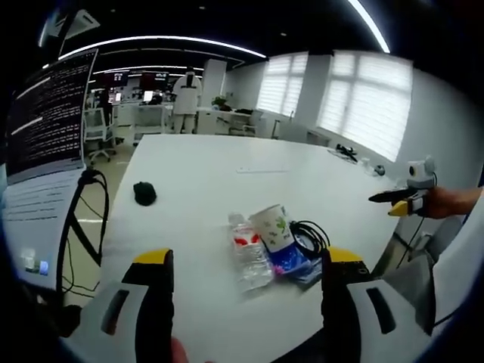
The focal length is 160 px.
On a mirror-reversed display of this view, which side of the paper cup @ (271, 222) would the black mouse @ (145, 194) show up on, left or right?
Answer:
Right.
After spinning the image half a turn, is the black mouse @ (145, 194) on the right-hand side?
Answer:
Yes.
